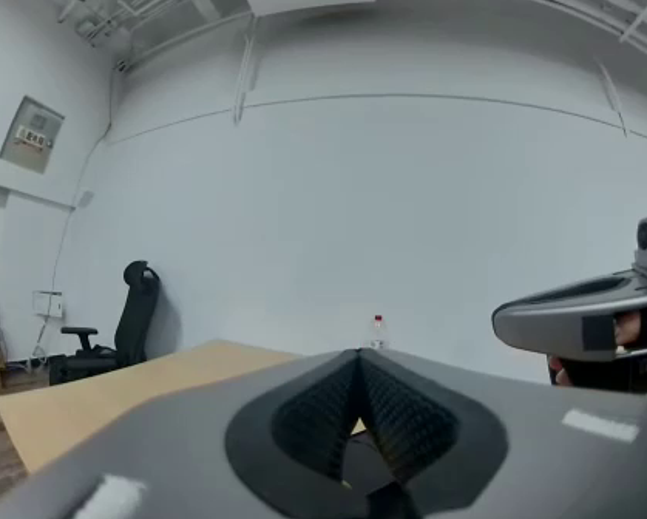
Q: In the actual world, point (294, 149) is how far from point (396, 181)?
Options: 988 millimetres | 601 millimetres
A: 601 millimetres
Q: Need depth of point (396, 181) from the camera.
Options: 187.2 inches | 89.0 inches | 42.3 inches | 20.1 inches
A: 42.3 inches
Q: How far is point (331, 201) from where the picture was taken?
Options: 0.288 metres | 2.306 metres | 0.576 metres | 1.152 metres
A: 1.152 metres
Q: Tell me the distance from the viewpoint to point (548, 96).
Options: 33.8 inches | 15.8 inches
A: 33.8 inches
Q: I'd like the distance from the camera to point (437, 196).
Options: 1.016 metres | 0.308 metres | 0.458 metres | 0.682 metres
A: 1.016 metres
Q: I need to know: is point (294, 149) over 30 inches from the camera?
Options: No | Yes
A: Yes
